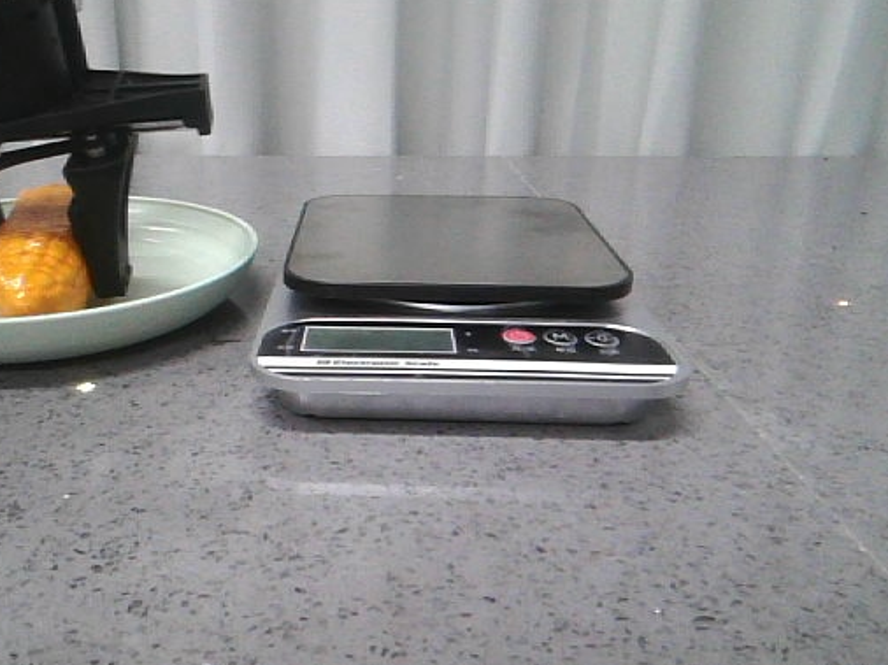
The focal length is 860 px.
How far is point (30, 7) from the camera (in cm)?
30.5
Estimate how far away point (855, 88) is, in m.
0.738
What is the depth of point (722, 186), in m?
0.838
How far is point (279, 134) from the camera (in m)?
0.828
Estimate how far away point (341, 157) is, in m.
0.771
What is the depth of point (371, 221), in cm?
77.0
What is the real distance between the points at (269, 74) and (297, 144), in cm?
6.9
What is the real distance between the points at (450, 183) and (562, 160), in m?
0.107
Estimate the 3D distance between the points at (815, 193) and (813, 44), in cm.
12.6
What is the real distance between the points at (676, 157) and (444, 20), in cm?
24.4
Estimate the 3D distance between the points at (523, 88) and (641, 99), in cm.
12.7
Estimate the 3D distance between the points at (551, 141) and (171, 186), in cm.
35.8
